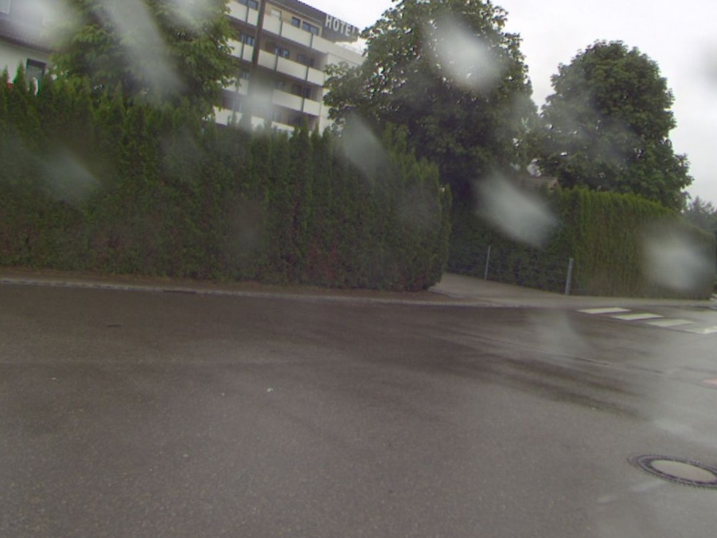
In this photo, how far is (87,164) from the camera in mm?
12803

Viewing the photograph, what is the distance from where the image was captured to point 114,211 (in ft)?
42.9

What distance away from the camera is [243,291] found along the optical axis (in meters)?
13.7

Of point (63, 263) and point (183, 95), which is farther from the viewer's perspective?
point (183, 95)

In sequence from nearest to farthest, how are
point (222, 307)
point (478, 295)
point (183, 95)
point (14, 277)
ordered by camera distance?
point (14, 277), point (222, 307), point (183, 95), point (478, 295)

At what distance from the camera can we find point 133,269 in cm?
1340

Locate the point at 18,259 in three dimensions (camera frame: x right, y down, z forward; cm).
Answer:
(-528, -16, 1244)

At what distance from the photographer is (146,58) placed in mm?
15400

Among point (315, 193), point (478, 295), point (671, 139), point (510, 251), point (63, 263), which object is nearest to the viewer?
point (63, 263)

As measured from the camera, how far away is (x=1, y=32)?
34671 mm

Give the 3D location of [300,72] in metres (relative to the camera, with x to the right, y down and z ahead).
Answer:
(-5.27, -17.27, 71.24)

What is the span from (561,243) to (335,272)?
8.46m

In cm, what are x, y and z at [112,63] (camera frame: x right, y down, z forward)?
(-477, -386, 1535)

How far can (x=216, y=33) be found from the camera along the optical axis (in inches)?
635

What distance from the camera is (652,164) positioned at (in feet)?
114

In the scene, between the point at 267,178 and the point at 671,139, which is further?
the point at 671,139

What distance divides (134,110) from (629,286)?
16.6 meters

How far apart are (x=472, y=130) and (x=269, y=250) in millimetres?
10007

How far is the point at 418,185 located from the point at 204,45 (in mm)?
5117

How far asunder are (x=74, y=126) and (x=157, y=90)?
2989mm

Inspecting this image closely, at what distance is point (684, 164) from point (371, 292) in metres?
25.6

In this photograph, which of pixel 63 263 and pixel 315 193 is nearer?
pixel 63 263

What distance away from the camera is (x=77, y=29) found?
1502 centimetres
